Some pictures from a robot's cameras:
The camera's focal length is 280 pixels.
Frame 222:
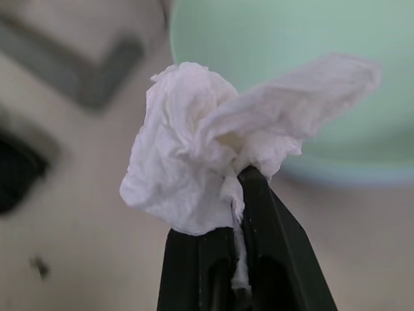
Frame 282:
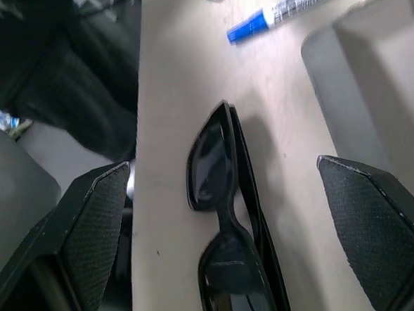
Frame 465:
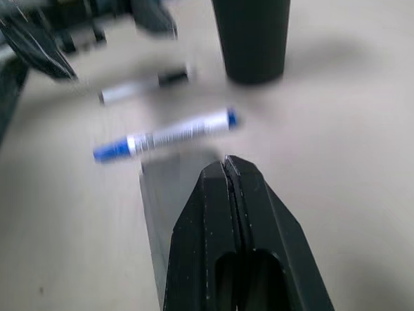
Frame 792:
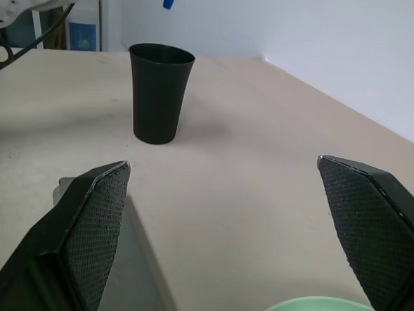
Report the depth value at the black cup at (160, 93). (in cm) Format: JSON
{"result_cm": 30.7}
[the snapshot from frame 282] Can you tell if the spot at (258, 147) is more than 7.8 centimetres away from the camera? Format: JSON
{"result": true}
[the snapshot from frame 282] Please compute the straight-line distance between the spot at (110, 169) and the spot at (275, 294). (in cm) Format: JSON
{"result_cm": 8.4}
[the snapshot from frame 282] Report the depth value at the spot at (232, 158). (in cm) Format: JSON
{"result_cm": 13.9}
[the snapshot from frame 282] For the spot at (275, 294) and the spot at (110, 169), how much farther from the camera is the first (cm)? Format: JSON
{"result_cm": 3.0}
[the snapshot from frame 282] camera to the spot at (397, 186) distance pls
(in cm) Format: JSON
{"result_cm": 7.1}
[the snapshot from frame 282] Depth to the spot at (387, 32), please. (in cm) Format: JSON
{"result_cm": 13.4}
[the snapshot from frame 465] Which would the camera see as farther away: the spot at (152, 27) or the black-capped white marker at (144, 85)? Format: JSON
{"result": "black-capped white marker at (144, 85)"}
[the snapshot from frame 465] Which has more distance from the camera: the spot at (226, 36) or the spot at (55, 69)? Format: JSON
{"result": "spot at (226, 36)"}
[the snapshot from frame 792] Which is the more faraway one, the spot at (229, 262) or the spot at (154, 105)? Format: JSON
{"result": "spot at (154, 105)"}
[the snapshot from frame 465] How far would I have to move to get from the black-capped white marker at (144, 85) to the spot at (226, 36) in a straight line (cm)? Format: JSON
{"result_cm": 10.8}
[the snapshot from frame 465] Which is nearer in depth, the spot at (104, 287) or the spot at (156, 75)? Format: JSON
{"result": "spot at (104, 287)"}
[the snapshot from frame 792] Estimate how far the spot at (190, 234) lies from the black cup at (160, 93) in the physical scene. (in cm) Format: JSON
{"result_cm": 15.7}
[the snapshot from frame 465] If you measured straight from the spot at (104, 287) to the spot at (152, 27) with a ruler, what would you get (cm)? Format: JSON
{"result_cm": 18.5}
